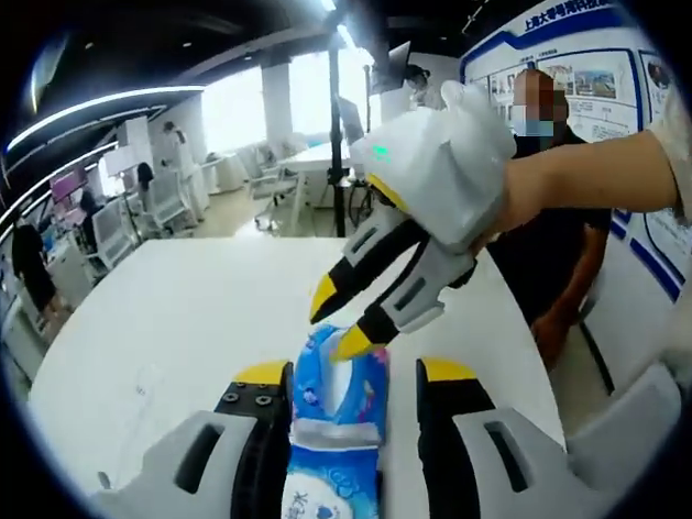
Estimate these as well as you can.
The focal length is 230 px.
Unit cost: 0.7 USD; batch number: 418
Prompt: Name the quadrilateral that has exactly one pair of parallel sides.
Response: A trapezoid (trapezium)

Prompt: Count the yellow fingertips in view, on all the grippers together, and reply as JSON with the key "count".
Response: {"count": 4}

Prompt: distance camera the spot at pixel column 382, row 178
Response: About 0.103 m

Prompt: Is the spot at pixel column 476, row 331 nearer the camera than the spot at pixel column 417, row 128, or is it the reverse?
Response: The spot at pixel column 417, row 128

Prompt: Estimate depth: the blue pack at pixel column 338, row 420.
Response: About 0.173 m

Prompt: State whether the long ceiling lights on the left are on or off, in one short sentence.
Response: The long ceiling lights on the left are on.

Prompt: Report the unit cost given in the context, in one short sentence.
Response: The unit cost is 0.7 USD.

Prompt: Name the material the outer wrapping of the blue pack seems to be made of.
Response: Thin, flexible plastic film

